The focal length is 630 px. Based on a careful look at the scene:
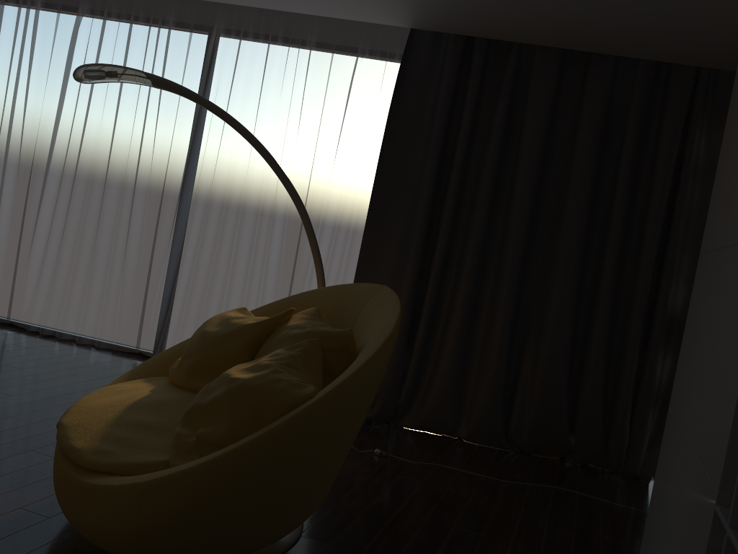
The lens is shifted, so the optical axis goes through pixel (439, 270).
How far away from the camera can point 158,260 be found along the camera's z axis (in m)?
4.70

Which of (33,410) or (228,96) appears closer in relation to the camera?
(33,410)

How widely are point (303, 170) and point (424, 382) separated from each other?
173 cm

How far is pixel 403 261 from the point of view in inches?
158

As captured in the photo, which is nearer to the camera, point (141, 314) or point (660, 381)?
point (660, 381)

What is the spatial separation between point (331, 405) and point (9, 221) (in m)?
4.29

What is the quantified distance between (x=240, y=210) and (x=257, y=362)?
8.85 feet

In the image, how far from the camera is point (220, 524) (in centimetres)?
181

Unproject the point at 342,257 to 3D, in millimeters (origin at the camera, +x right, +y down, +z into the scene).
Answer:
(-684, -91, 4514)

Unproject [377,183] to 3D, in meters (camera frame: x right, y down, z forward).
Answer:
(-0.39, -0.55, 4.04)

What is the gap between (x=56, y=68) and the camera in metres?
4.78

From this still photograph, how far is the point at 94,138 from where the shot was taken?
477 cm

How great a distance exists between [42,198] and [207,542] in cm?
395

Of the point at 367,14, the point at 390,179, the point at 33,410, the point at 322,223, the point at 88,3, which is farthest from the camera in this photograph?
the point at 88,3

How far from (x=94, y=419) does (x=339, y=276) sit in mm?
2411

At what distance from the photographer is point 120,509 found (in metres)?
1.76

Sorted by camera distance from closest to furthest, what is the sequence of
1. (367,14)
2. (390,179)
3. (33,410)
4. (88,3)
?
(33,410) → (367,14) → (390,179) → (88,3)

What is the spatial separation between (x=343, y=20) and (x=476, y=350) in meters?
2.48

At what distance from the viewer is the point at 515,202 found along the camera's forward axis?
3900 mm

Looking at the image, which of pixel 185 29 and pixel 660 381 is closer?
pixel 660 381

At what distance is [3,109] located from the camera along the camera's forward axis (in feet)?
15.9

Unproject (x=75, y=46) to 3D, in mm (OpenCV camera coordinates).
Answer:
(-2701, -1666, 4716)

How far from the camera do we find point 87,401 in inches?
94.5
